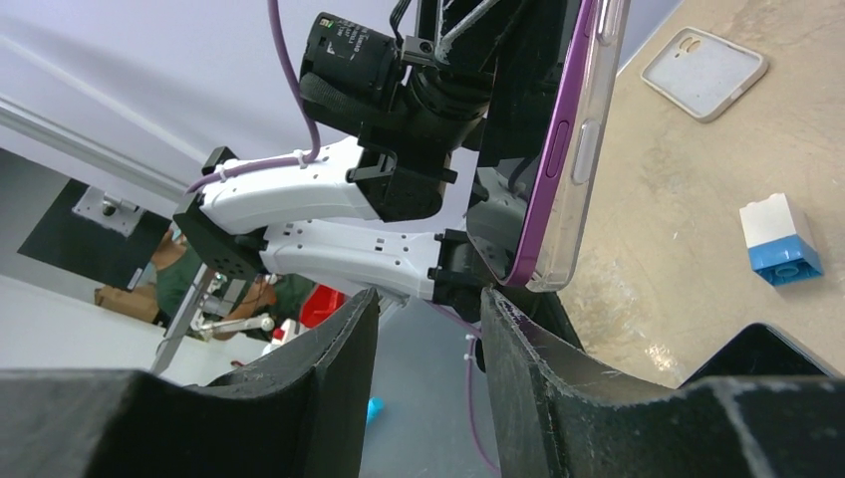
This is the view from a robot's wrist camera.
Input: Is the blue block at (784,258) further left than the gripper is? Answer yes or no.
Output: no
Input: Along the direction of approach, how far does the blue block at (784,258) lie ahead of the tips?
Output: 0.118 meters
